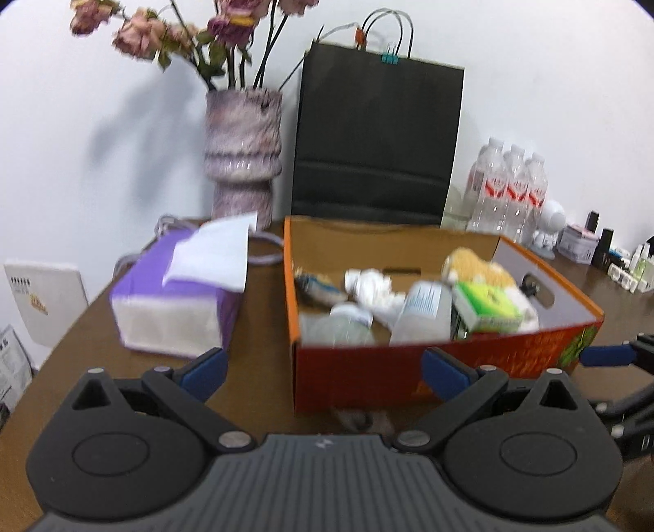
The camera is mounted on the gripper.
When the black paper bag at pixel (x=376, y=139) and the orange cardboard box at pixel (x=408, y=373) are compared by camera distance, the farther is the black paper bag.
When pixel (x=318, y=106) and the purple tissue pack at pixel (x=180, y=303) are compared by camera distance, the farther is pixel (x=318, y=106).
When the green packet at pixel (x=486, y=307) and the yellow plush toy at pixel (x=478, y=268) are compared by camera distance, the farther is the yellow plush toy.
